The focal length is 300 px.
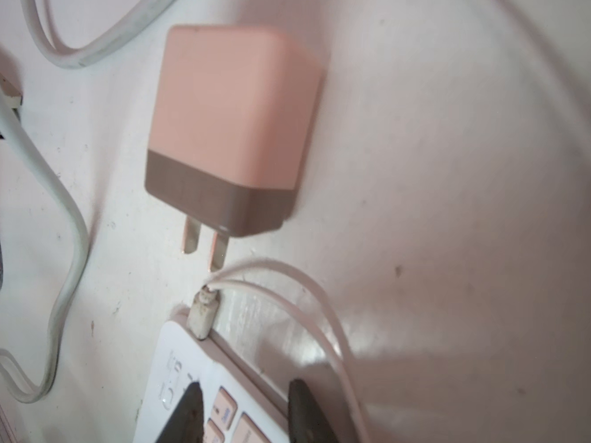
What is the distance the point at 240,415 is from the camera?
0.106 metres

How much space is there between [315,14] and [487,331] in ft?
0.274

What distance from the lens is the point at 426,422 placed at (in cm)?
8.1

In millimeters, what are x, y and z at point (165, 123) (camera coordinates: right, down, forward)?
(-38, -26, 81)

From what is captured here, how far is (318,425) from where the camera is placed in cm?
7.4

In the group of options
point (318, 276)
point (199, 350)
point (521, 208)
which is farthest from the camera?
point (199, 350)

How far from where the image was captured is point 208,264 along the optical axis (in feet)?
0.369

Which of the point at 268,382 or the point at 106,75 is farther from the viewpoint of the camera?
the point at 106,75

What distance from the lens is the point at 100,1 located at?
129mm

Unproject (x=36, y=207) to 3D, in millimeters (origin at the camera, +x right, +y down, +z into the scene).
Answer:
(-194, -10, 195)

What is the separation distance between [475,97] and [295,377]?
8.7 cm

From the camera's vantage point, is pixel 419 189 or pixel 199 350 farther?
pixel 199 350

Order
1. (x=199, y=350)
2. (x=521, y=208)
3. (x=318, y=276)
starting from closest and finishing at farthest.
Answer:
(x=521, y=208) < (x=318, y=276) < (x=199, y=350)

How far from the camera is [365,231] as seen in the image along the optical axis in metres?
0.083

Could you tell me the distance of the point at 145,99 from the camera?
4.71 inches

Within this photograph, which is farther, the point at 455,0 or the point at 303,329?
the point at 303,329

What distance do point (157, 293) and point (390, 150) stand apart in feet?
0.368

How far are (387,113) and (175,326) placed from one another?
0.107m

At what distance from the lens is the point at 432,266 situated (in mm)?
76

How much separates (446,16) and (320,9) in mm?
30

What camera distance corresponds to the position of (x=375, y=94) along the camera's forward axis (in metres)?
0.077

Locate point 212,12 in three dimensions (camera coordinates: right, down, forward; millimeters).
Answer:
(-28, -65, 97)

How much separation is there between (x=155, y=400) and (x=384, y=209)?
13.3 cm
